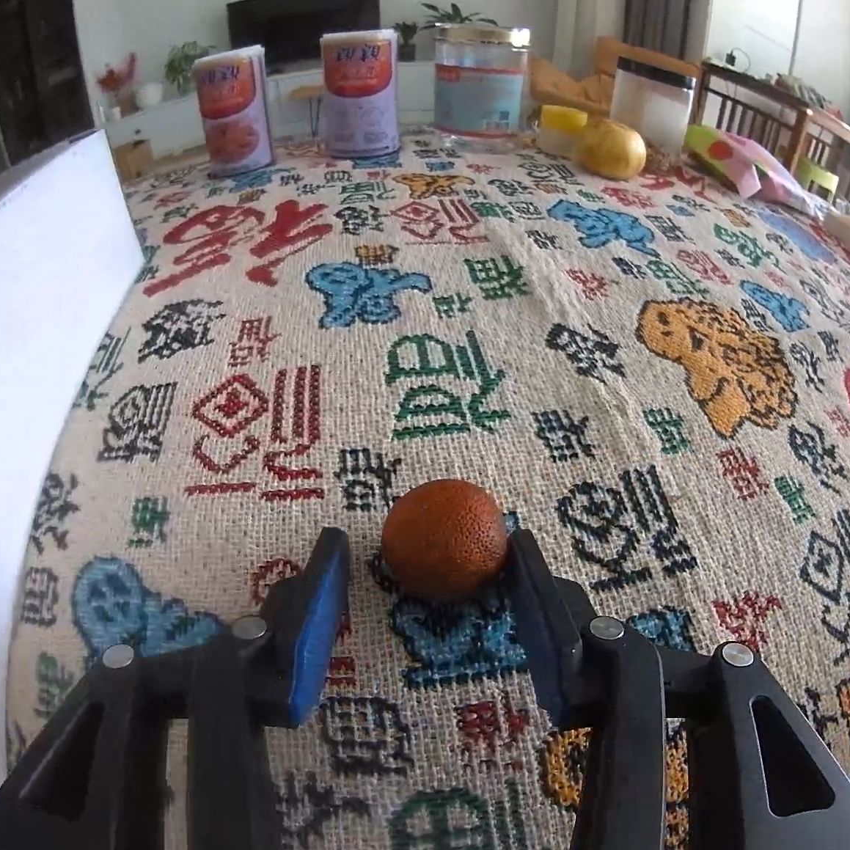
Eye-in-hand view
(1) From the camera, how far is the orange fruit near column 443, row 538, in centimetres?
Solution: around 10.4 centimetres
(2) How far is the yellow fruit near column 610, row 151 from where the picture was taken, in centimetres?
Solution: around 30.7 centimetres
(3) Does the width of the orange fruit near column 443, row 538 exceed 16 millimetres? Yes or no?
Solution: yes
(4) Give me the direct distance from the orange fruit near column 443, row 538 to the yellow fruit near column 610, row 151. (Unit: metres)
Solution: around 0.362 metres
